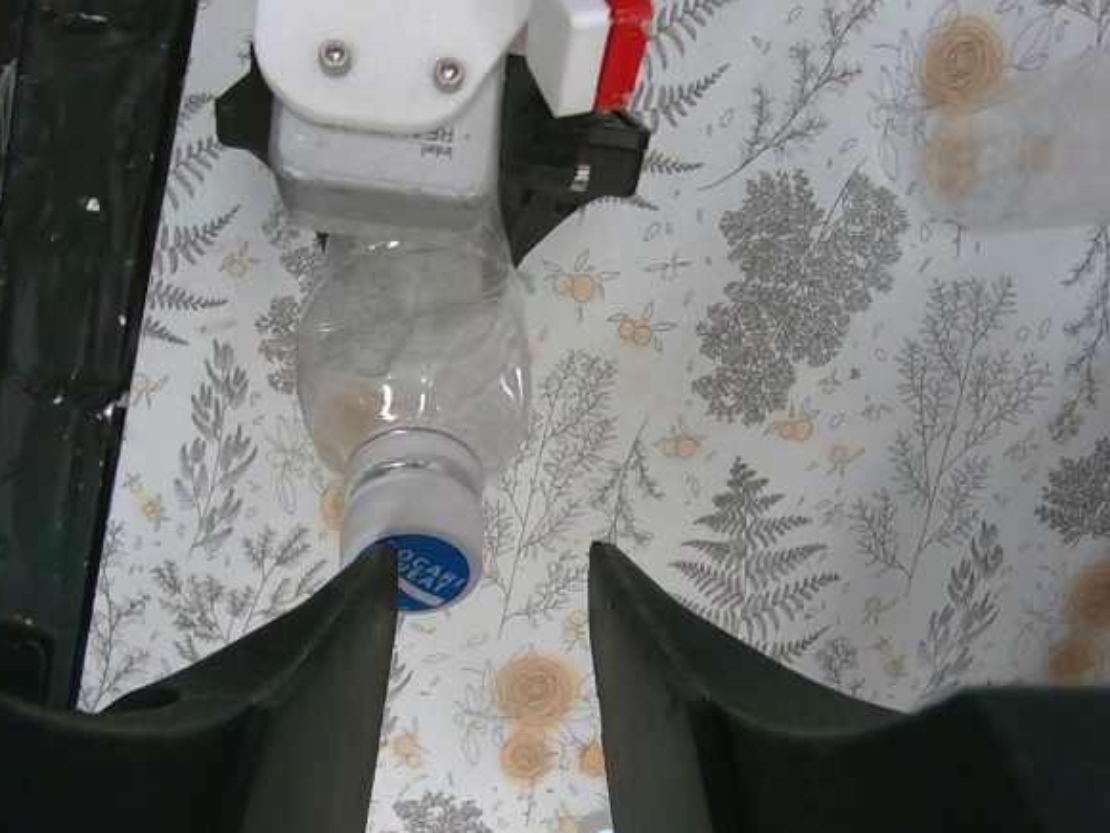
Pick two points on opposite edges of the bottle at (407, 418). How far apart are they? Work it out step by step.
Real span: about 5.5 cm
Edge pixels: (308, 430), (526, 404)
Span in pixels = sqrt((526 - 308)^2 + (430 - 404)^2) = 220 px
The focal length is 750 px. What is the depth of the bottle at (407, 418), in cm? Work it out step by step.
Distance = focal length * real span / span in pixels = 750 * 5.5 / 220 = 18.8 cm
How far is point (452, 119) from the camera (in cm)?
13.6
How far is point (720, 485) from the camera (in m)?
0.383
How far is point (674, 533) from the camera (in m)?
0.388
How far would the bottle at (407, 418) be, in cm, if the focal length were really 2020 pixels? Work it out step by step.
Distance = focal length * real span / span in pixels = 2020 * 5.5 / 220 = 50.5 cm
